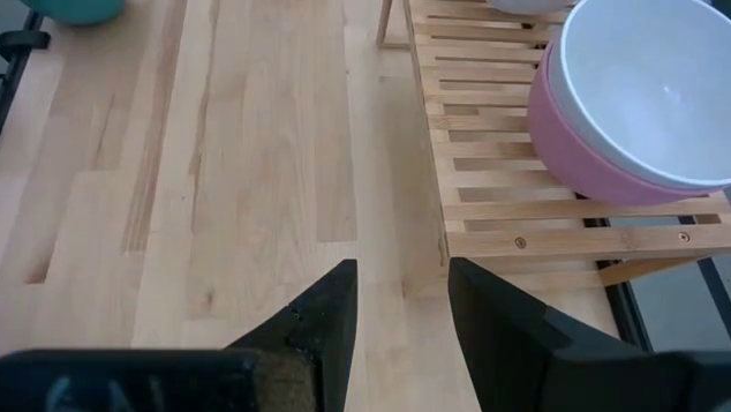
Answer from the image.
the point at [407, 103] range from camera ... 52.9 centimeters
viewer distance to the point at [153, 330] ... 37.4 centimeters
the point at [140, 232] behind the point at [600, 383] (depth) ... 36.6 centimeters
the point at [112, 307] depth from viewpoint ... 37.9 centimeters
